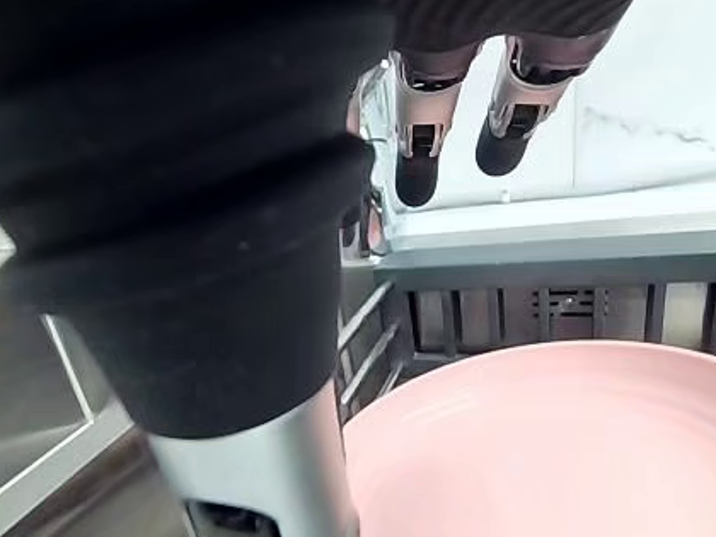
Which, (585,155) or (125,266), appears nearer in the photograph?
(125,266)

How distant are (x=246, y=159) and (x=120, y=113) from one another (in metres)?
0.012

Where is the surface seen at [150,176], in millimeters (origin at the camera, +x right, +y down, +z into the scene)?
(-20, -9, 49)

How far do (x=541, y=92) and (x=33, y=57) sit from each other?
0.144 meters

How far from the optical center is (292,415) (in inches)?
2.54

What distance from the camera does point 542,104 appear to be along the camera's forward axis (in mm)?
171

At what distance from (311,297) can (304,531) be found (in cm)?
3.7

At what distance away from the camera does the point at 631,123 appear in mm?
440

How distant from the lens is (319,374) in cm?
6.6

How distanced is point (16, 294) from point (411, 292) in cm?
36.8

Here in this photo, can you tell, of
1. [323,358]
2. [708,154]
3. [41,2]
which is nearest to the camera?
[41,2]

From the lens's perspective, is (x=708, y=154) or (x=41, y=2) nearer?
(x=41, y=2)

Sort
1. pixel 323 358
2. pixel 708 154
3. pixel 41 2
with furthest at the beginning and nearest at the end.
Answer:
pixel 708 154, pixel 323 358, pixel 41 2

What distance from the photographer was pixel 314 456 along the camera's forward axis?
0.227 feet

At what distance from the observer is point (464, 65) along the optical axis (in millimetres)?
127

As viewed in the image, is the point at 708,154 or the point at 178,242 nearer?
the point at 178,242

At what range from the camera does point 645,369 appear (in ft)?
0.819

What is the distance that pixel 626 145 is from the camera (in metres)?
0.448

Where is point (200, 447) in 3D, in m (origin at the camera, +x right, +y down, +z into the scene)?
(-0.020, 0.023, 0.062)

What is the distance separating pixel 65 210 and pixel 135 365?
1.9cm

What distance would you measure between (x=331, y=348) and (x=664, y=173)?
45.7 centimetres

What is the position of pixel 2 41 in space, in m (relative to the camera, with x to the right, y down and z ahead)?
(-0.030, -0.019, 0.043)

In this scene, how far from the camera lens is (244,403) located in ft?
0.198
